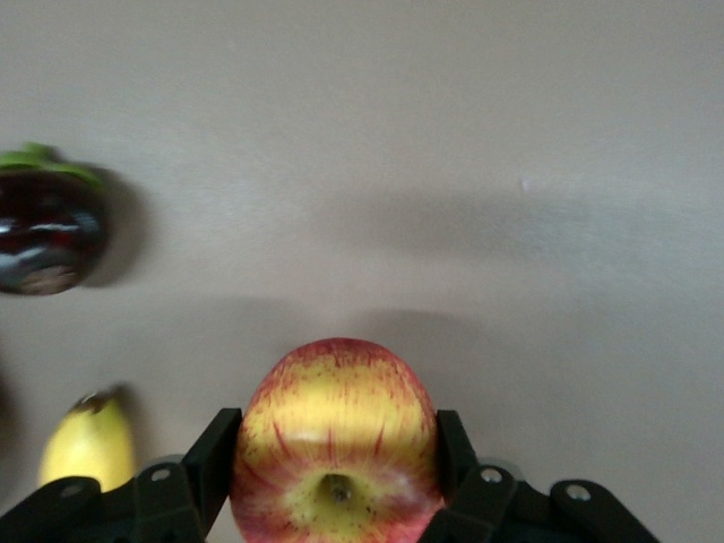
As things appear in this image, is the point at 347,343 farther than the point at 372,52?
No

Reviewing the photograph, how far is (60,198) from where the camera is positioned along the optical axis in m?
0.184

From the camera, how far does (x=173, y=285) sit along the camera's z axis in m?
0.232

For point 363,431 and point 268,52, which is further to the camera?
point 268,52

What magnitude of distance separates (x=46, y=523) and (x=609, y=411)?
0.258 m

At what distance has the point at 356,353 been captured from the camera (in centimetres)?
14.8

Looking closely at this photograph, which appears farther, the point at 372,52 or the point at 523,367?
the point at 523,367

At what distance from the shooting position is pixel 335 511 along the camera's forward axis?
0.430ft

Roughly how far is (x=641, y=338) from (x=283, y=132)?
22.3cm

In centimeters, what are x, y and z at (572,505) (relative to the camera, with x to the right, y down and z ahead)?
(4.7, 5.2, 9.9)

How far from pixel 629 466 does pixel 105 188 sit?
1.073 feet

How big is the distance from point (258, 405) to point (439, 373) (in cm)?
13.1

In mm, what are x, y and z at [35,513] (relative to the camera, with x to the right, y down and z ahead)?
(-72, 52, 95)

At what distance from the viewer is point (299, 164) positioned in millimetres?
223

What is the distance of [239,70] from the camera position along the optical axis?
0.216 m

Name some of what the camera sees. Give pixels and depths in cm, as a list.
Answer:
- green cap (34,158): 19.5 cm
- apple (334,407): 12.6 cm

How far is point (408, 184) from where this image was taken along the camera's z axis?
0.226 meters

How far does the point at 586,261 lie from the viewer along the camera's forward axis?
9.20 inches
